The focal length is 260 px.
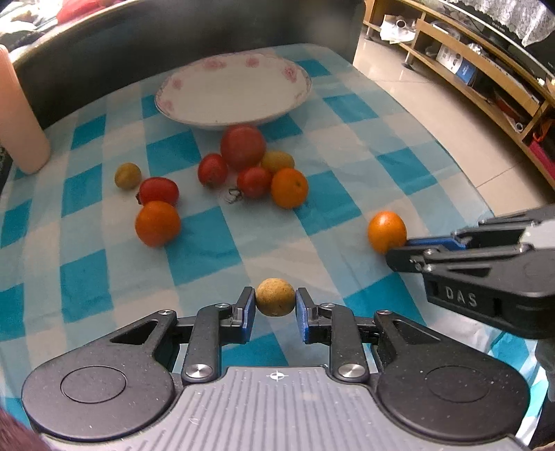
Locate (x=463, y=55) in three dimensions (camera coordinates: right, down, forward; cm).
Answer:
(81.5, -78.3, 69.5)

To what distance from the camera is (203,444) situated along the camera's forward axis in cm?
3.7

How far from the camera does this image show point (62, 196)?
21.5 centimetres

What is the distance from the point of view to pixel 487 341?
166mm

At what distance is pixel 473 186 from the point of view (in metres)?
0.251

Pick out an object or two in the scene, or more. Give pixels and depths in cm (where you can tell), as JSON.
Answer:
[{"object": "big tomato", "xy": [243, 146], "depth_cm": 21.7}, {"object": "plate", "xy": [194, 114]}, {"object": "small tan fruit", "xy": [275, 296], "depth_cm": 14.3}, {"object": "checked tablecloth", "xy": [208, 243], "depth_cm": 20.3}]

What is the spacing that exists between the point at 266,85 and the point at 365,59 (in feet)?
3.836

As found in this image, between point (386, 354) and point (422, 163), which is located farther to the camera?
point (422, 163)

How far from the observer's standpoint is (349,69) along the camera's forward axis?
350 mm

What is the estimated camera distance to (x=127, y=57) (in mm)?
266

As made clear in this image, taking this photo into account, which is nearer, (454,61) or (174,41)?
(174,41)

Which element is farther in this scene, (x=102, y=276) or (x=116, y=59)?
(x=116, y=59)

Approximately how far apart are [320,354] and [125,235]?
0.187 metres

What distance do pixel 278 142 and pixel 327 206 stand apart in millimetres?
91

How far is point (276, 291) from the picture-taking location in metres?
0.144

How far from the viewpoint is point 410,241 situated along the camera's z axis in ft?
0.594

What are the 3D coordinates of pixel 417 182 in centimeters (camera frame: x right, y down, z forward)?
(15.0, -5.6, 24.4)

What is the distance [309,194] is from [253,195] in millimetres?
52
